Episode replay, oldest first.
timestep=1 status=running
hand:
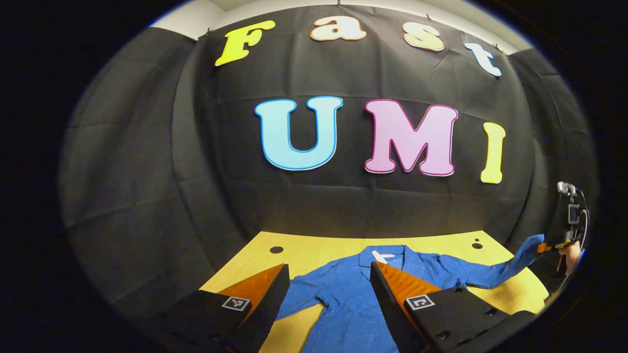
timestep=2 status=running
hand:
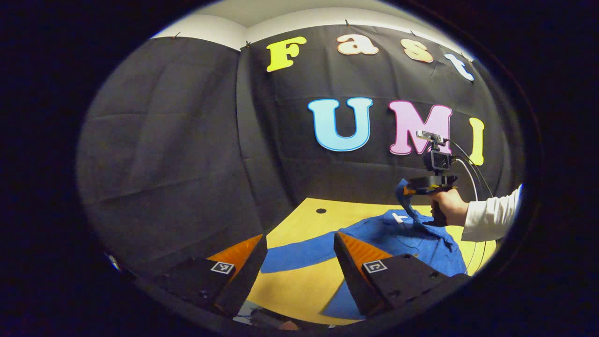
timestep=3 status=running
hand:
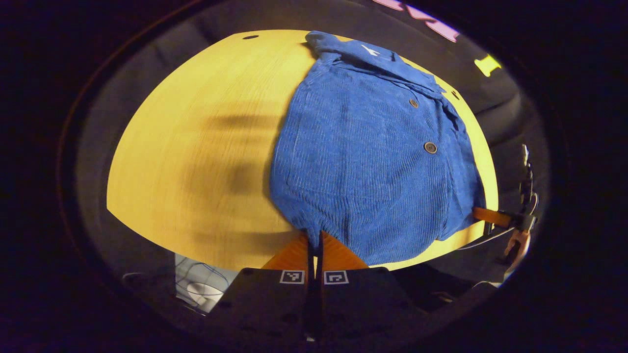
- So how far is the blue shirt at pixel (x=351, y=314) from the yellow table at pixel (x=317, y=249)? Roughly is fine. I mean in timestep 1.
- about 37 cm
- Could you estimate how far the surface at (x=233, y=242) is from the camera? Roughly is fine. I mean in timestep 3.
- about 14 cm
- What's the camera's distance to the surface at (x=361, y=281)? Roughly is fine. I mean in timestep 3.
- about 6 cm
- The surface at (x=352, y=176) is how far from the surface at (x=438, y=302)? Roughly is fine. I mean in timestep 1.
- about 63 cm
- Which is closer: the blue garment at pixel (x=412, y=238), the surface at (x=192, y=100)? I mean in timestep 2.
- the blue garment at pixel (x=412, y=238)
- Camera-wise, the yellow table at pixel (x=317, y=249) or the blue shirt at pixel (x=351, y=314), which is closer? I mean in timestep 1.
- the blue shirt
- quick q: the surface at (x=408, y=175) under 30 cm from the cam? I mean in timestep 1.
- nope
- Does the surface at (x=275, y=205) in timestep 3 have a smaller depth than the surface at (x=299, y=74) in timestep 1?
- yep
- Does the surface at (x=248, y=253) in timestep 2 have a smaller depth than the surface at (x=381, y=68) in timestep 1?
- yep
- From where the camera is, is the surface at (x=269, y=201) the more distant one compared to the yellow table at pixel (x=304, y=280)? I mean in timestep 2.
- yep
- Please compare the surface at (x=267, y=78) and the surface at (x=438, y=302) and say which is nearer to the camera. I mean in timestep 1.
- the surface at (x=438, y=302)
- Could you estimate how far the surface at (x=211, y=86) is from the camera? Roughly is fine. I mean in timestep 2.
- about 61 cm
